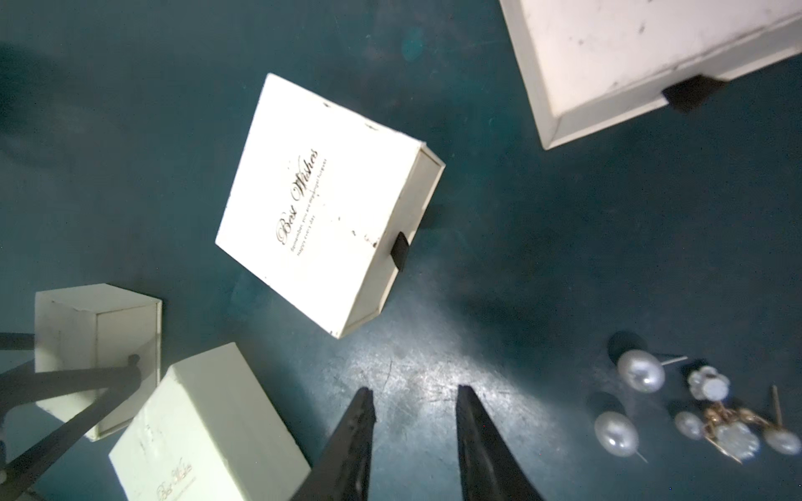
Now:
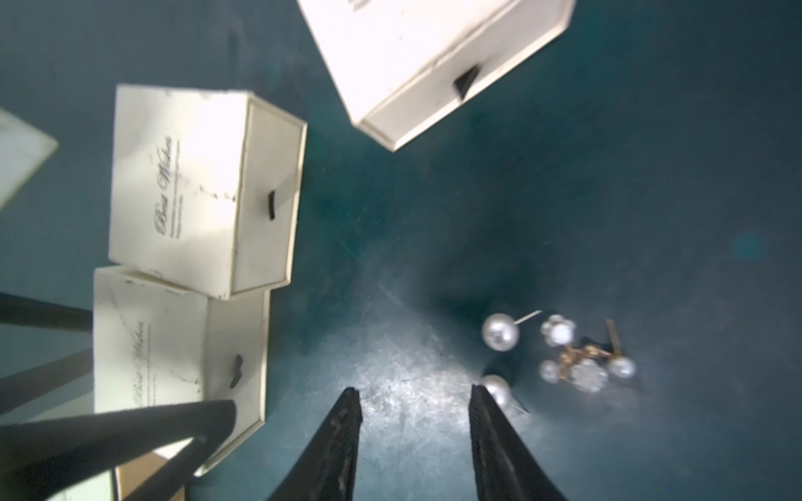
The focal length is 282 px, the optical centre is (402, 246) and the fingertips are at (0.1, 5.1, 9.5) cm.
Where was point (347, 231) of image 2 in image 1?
[469, 225]
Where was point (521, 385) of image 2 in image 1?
[644, 431]
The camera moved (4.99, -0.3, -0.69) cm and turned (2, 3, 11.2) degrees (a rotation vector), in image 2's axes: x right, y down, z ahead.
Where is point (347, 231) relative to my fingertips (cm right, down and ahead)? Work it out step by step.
Same point in image 1: (469, 225)
Lens distortion: small
Corrected for the turn = (469, 225) rotated by (-2, -3, -11.2) degrees = (449, 224)
Disparity in x = 449 - 347 = 102 px
Pixels from centre = 449 - 402 = 47 px
Depth = (focal length * move right - pixels from centre * move ahead) / disparity = (282 * 4.99 - 47 * (-0.69)) / 102 = (1407.18 - (-32.43)) / 102 = 1439.61 / 102 = 14.1 cm
Right of the camera = (x - centre x) * depth / focal length = (347 - 402) * 14.1 / 282 = -2.8 cm
Down from the camera = (y - centre y) * depth / focal length = (231 - 246) * 14.1 / 282 = -0.8 cm
From the fingertips = (right, down, depth) - fingertips = (-2.8, -0.8, 14.1) - (0.1, 5.1, 9.5) = (-2.9, -5.9, 4.6) cm
Between the fingers? no
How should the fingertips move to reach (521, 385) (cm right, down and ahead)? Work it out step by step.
Same point in image 1: (644, 431)
Lens distortion: small
Corrected for the turn = (644, 431) rotated by (-2, -3, -11.2) degrees = (655, 388)
Disparity in x = 655 - 521 = 134 px
Pixels from centre = 655 - 402 = 253 px
Depth = (focal length * move right - pixels from centre * move ahead) / disparity = (282 * 4.99 - 253 * (-0.69)) / 134 = (1407.18 - (-174.57)) / 134 = 1581.75 / 134 = 11.8 cm
Right of the camera ~ 5.0 cm
Down from the camera ~ 5.4 cm
From the fingertips = (right, down, depth) - fingertips = (5.0, 5.4, 11.8) - (0.1, 5.1, 9.5) = (4.9, 0.3, 2.3) cm
Between the fingers? no
